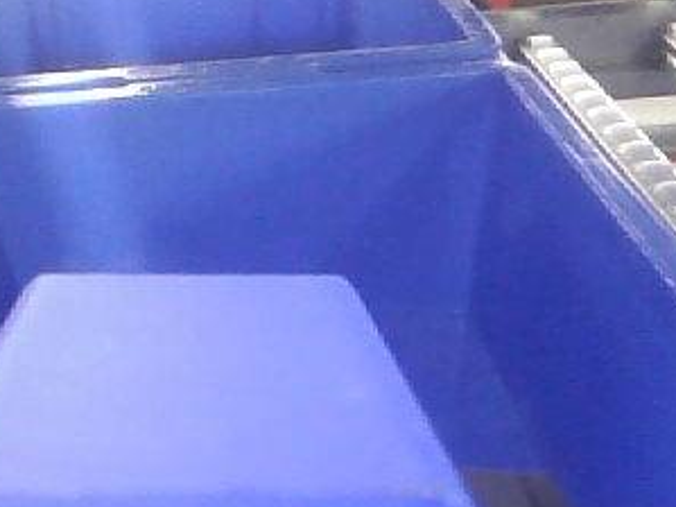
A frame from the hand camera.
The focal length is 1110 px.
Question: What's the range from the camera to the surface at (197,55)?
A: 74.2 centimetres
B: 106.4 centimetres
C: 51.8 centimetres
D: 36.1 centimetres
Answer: B

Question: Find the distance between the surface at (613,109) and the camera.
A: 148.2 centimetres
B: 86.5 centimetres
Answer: B

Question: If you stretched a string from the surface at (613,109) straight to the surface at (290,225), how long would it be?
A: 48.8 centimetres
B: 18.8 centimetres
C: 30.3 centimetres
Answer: C

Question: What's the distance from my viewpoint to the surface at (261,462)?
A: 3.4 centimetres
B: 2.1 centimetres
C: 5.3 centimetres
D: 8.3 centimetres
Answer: D

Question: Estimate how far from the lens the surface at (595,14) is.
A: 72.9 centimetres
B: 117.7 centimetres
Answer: B

